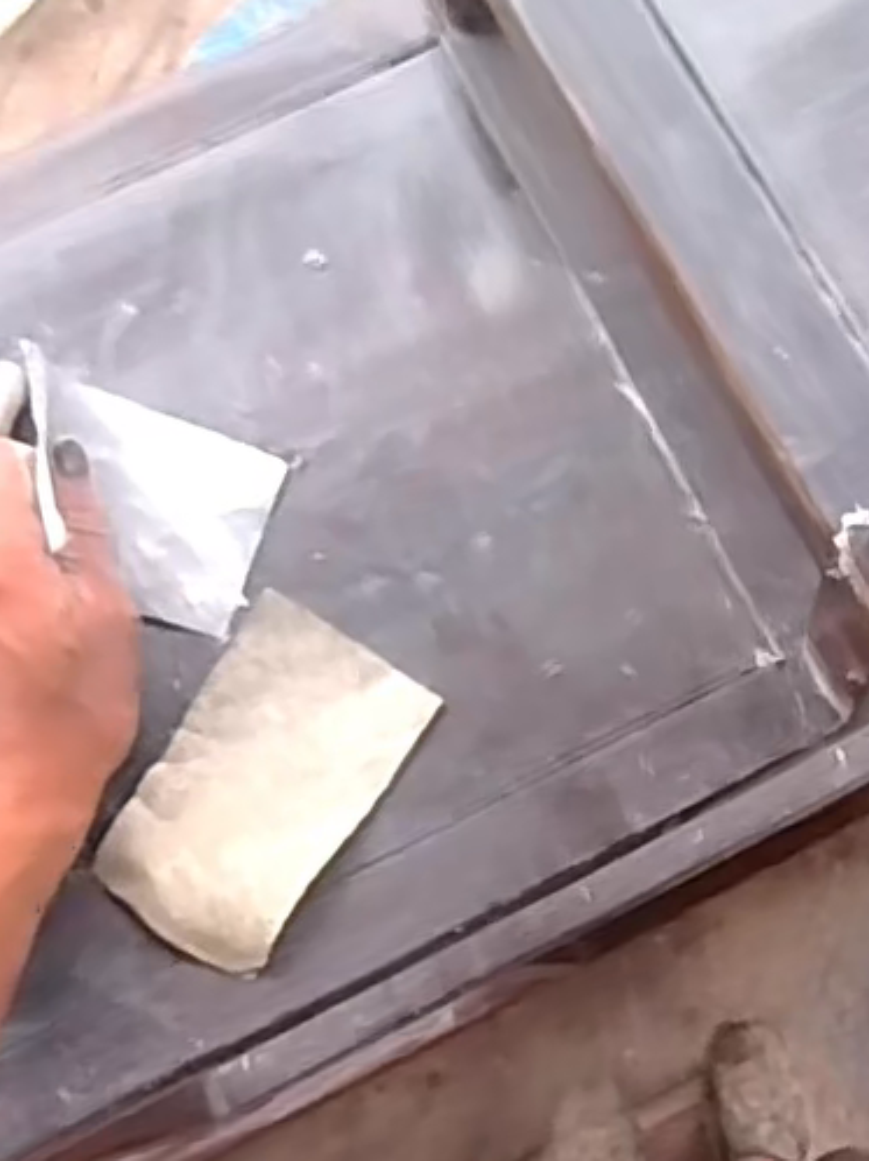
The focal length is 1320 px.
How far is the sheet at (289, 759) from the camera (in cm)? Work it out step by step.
Endpoints: (356, 641), (159, 938)
True size ≈ 11.7 cm
Size in pixels = √((356 - 159)² + (938 - 641)²) = 356 px
Distance = focal length · true size / size in pixels = 1320 · 11.7 / 356 = 43.4 cm
